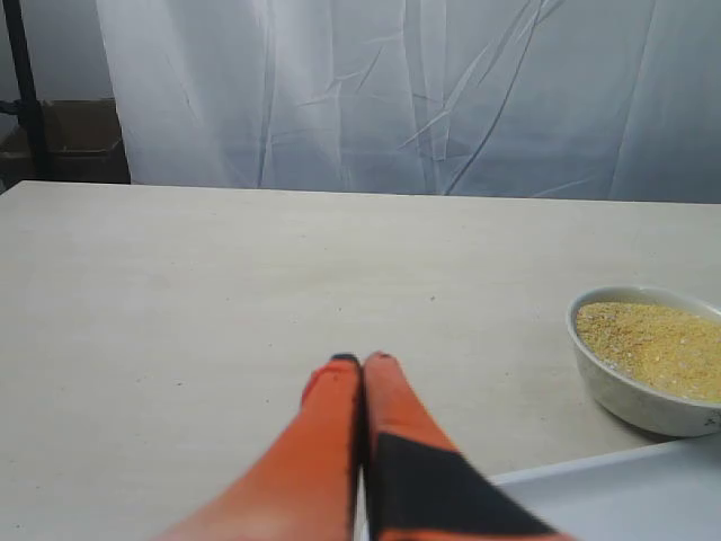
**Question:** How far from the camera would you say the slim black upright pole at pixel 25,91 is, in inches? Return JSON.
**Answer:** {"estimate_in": 31.9}

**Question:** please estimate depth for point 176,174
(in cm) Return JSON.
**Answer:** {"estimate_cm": 86.2}

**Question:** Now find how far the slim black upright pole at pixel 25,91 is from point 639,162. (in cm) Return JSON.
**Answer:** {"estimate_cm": 89.3}

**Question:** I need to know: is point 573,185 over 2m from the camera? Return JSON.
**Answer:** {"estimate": false}

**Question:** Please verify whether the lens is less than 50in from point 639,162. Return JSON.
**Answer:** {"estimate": true}

